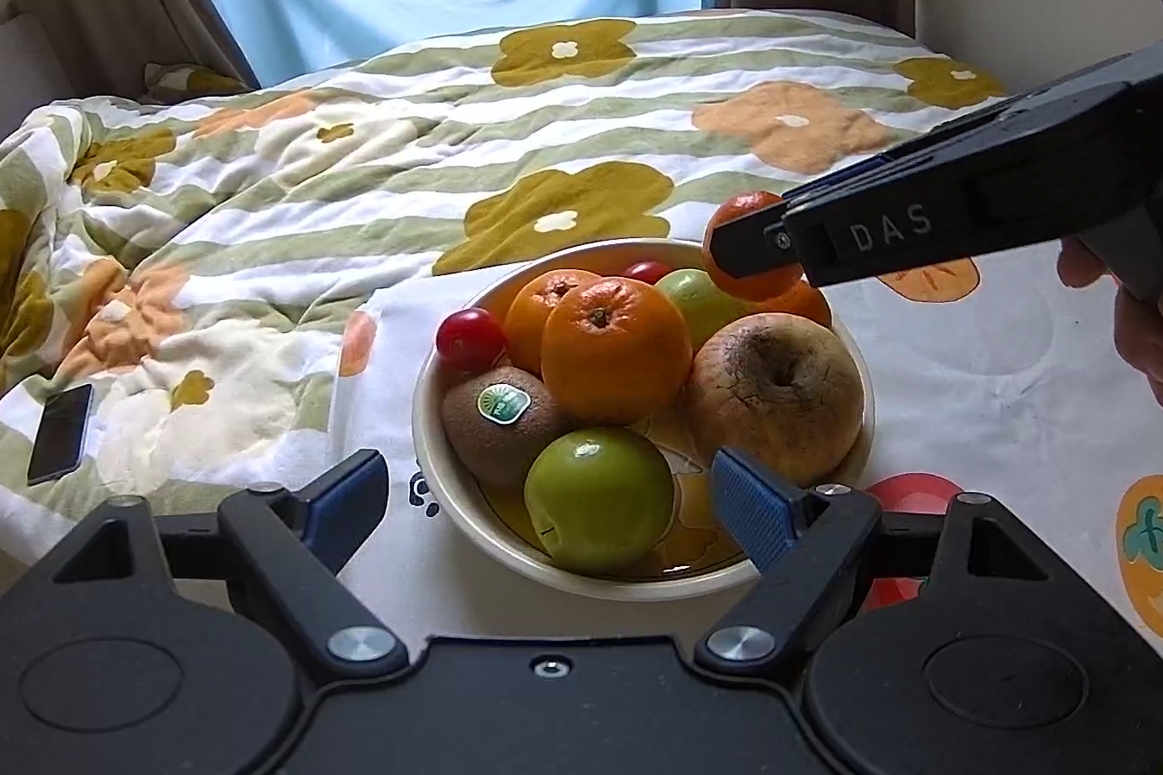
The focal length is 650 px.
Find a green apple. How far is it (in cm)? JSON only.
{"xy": [596, 508], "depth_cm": 21.2}
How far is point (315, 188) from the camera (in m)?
0.884
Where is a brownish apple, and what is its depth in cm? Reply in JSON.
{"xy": [774, 395], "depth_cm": 22.0}
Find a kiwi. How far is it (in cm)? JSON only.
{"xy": [499, 422], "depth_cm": 25.3}
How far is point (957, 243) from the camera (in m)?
0.104
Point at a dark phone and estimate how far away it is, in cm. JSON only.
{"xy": [59, 432], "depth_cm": 56.8}
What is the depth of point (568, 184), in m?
0.793
